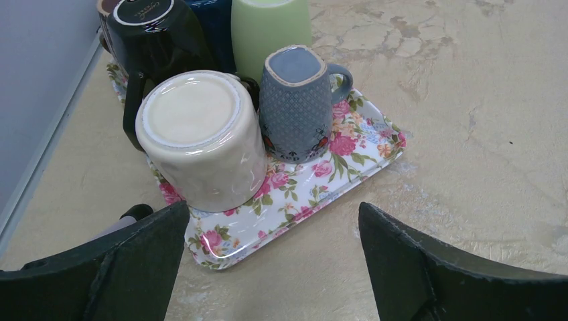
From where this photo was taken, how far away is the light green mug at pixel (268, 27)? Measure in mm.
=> about 240 millimeters
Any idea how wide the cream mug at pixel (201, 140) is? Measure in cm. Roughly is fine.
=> about 7 centimeters
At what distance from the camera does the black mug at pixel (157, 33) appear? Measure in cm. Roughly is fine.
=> about 21 centimeters
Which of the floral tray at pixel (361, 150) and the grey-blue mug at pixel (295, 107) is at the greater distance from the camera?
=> the floral tray
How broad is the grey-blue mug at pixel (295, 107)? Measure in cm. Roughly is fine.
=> about 6 centimeters
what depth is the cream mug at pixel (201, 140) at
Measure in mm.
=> about 181 millimeters
